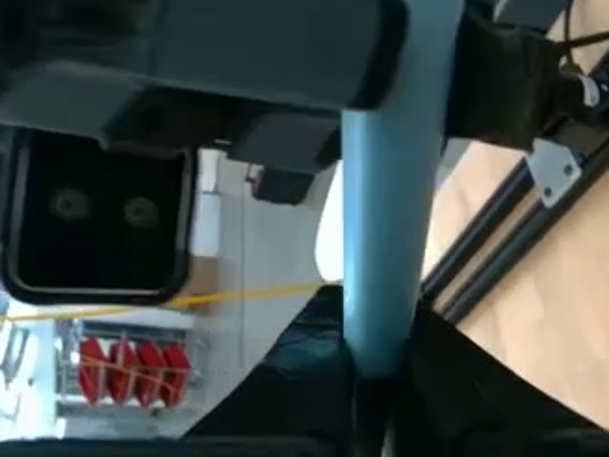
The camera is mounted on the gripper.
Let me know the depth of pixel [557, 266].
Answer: about 561 millimeters
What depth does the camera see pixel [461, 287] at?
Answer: about 696 millimeters
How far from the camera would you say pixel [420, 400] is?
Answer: about 76 millimeters
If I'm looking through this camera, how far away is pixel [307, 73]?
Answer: about 67 millimeters
